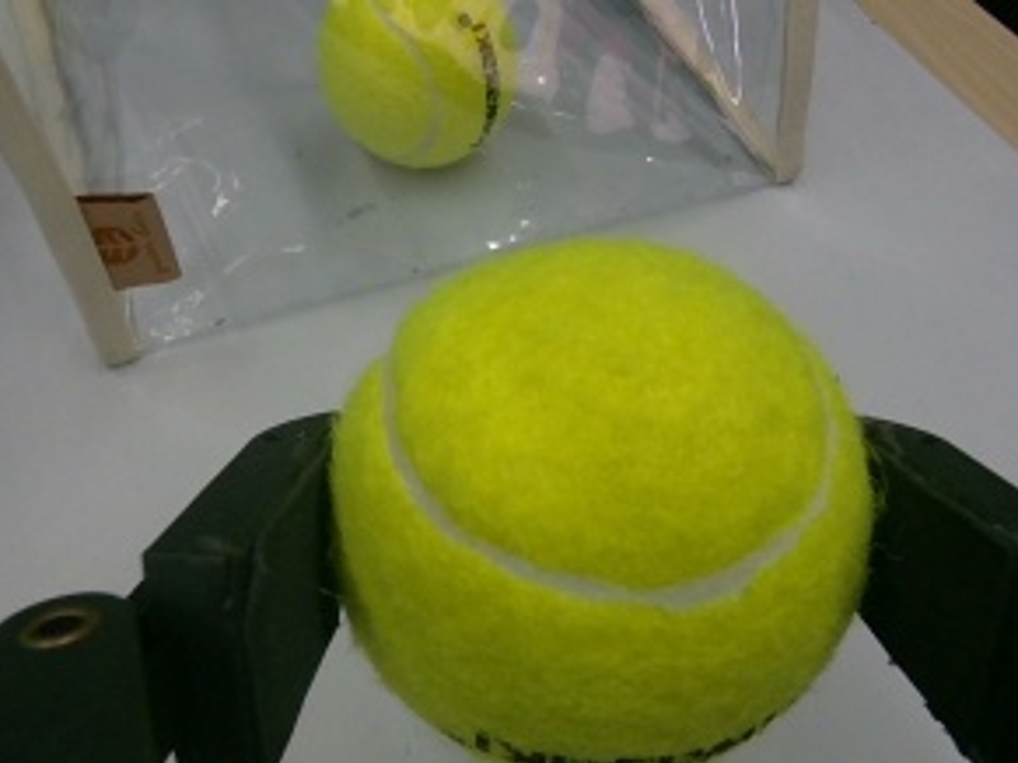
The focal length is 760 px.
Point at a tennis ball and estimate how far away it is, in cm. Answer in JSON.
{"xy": [603, 498], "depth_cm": 5.5}
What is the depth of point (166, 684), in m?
0.06
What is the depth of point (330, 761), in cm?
17.7
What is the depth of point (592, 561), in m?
0.06
